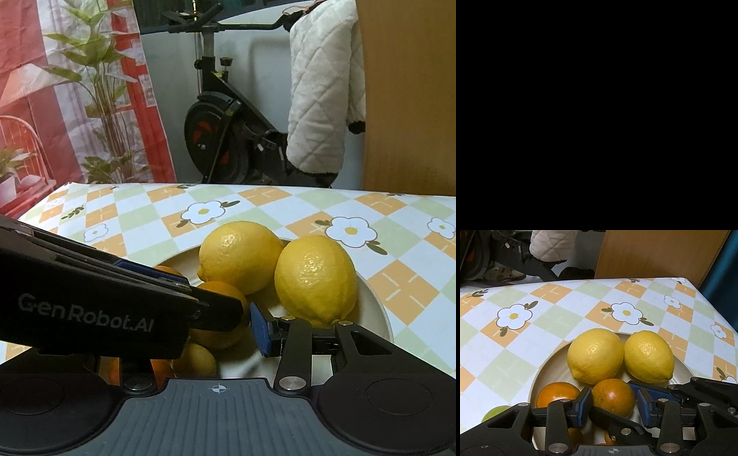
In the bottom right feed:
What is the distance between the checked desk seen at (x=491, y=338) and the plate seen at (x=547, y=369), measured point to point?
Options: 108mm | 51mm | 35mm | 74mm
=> 108mm
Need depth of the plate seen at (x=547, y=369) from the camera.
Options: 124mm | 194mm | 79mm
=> 194mm
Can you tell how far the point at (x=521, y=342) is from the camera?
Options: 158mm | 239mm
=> 239mm
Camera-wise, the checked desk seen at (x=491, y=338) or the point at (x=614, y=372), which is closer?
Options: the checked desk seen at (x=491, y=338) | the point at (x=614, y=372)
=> the point at (x=614, y=372)
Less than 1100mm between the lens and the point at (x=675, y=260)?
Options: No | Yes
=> Yes
